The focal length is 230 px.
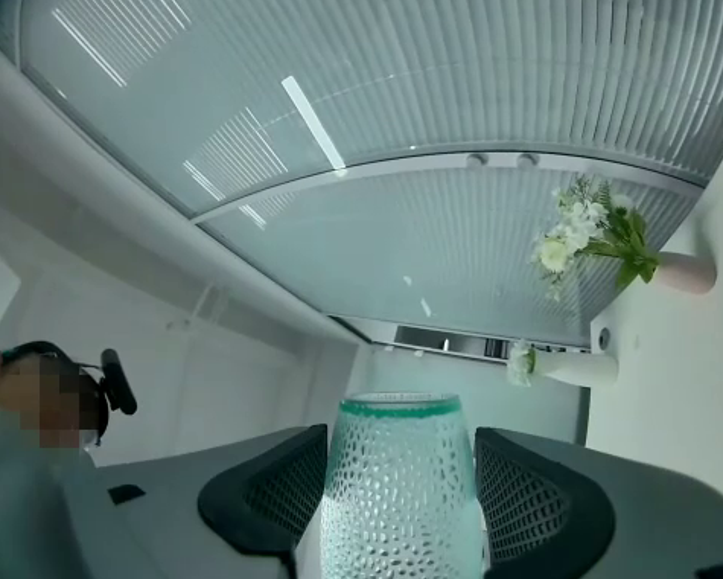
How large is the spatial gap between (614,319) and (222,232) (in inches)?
61.55

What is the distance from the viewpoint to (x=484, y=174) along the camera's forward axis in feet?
1.341

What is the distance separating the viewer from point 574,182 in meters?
0.314

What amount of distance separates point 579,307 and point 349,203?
2.901 feet

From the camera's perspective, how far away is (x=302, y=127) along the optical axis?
458 mm

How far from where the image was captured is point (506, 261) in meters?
0.610

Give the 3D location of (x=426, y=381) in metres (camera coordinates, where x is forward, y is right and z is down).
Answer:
(2.122, 0.644, 0.925)

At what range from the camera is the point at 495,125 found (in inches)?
12.42

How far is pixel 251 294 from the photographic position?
1970 mm

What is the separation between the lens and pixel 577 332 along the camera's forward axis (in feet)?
2.590

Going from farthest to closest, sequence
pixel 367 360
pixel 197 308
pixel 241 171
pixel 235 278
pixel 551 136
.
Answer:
pixel 367 360
pixel 197 308
pixel 235 278
pixel 241 171
pixel 551 136

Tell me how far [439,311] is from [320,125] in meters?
0.957

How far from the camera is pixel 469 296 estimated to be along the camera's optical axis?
88.1cm

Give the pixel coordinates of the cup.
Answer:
[402, 534]

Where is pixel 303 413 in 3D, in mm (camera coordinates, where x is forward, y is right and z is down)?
(2601, -752, 1505)

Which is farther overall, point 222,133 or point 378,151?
point 222,133

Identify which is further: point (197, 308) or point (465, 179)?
point (197, 308)

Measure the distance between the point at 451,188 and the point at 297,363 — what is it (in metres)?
2.979
